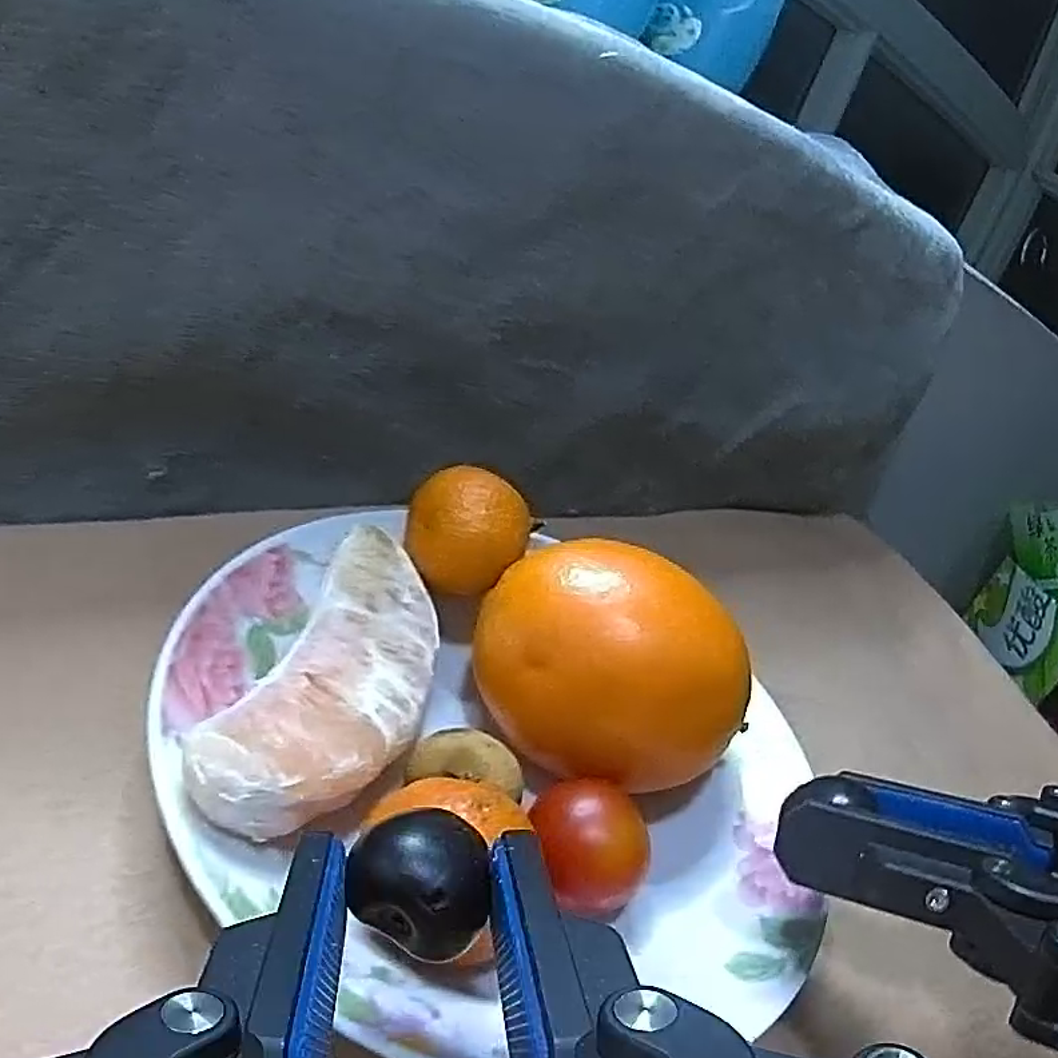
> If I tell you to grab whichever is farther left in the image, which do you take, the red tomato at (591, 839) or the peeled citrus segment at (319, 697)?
The peeled citrus segment.
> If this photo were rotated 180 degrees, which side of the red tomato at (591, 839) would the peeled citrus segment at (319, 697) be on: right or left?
Right.
